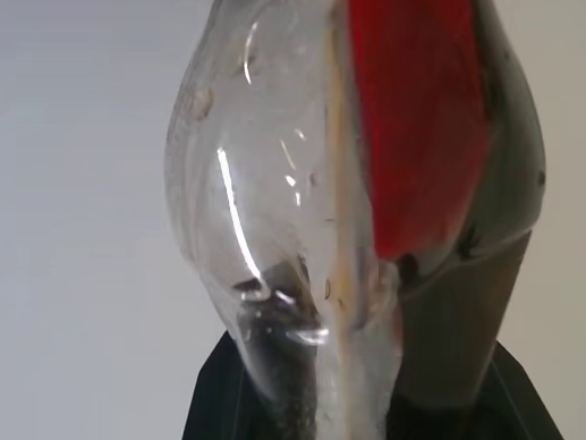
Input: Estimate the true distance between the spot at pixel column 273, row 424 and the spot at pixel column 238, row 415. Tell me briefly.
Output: 0.6 cm
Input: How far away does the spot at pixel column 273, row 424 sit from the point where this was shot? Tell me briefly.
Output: 6.3 cm from the camera.
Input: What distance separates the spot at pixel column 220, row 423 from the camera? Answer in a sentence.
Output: The camera is 5.9 cm from the spot at pixel column 220, row 423.
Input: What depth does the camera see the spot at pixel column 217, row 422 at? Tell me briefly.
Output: Close to 5.9 cm.
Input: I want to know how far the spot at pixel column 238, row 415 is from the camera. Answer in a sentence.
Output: It's 6.0 cm away.
